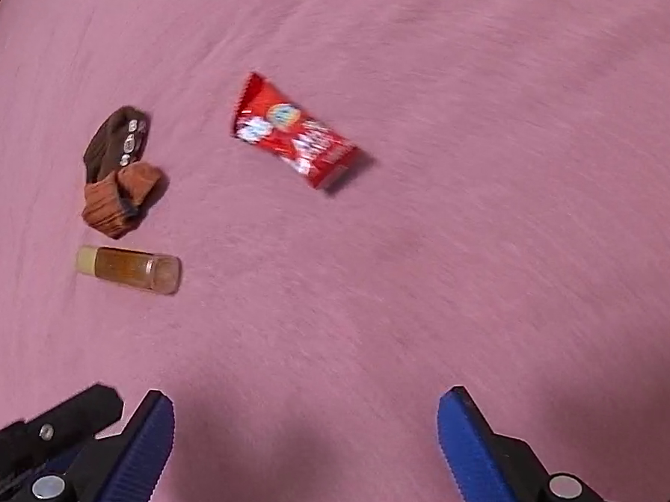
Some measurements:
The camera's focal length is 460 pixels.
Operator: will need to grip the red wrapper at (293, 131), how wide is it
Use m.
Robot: 0.035
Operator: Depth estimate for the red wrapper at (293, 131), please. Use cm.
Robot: 27.5
